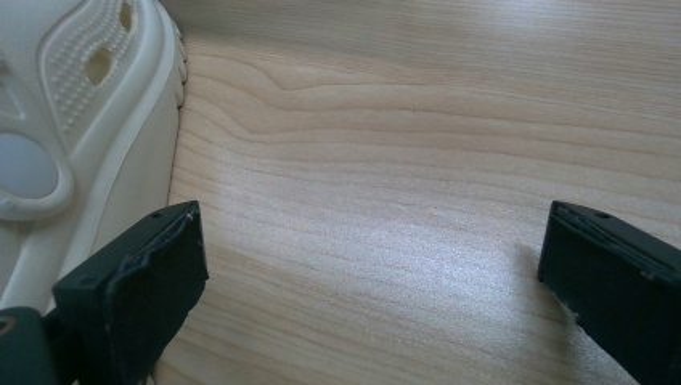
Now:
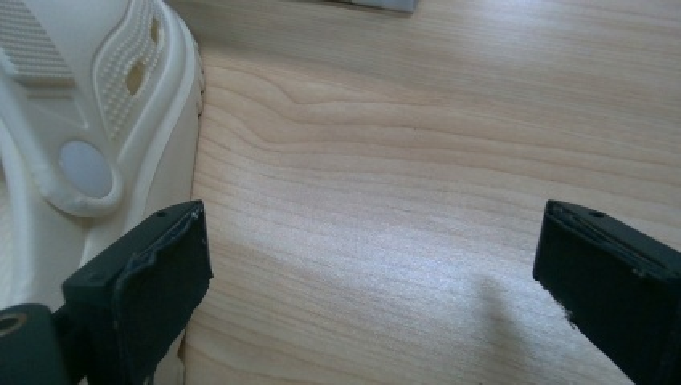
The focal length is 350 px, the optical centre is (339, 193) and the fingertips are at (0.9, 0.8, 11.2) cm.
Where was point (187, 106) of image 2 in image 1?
[163, 97]
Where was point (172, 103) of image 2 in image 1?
[145, 93]
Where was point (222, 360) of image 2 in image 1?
[196, 377]
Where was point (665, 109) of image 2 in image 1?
out of view
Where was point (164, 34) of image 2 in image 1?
[138, 20]
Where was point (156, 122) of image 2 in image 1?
[124, 114]
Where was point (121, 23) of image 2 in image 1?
[81, 5]
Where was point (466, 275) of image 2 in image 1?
[473, 276]
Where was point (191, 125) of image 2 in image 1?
[169, 118]
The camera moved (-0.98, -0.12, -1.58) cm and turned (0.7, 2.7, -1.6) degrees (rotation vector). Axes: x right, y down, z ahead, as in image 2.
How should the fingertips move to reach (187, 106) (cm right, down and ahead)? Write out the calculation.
In image 1: (163, 97)
Lens distortion: small
With the camera's turn undone = (163, 97) rotated by (-0.7, -2.7, 1.6) degrees = (145, 94)
Shift in x = 145 - 187 = -42 px
Pixels from centre = 145 - 339 = -194 px
Depth = (focal length * move right - pixels from centre * move ahead) / shift = (350 * (-0.98) - (-194) * (-1.58)) / (-42) = (-343 - 306.52) / (-42) = -649.52 / (-42) = 15.5 cm
Right of the camera = (x - centre x) * depth / focal length = (187 - 339) * 15.5 / 350 = -6.7 cm
Down from the camera = (y - centre y) * depth / focal length = (106 - 193) * 15.5 / 350 = -3.9 cm
Offset = (right, down, depth) - fingertips = (-6.7, -3.9, 15.5) - (0.9, 0.8, 11.2) = (-7.6, -4.7, 4.3) cm
Between the fingers? no
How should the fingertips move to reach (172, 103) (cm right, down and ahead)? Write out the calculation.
In image 1: (145, 93)
Lens distortion: small
With the camera's turn undone = (145, 93) rotated by (-0.7, -2.7, 1.6) degrees = (127, 89)
Shift in x = 127 - 172 = -45 px
Pixels from centre = 127 - 339 = -212 px
Depth = (focal length * move right - pixels from centre * move ahead) / shift = (350 * (-0.98) - (-212) * (-1.58)) / (-45) = (-343 - 334.96) / (-45) = -677.96 / (-45) = 15.1 cm
Right of the camera = (x - centre x) * depth / focal length = (172 - 339) * 15.1 / 350 = -7.2 cm
Down from the camera = (y - centre y) * depth / focal length = (103 - 193) * 15.1 / 350 = -3.9 cm
Offset = (right, down, depth) - fingertips = (-7.2, -3.9, 15.1) - (0.9, 0.8, 11.2) = (-8.1, -4.7, 3.9) cm
Between the fingers? no
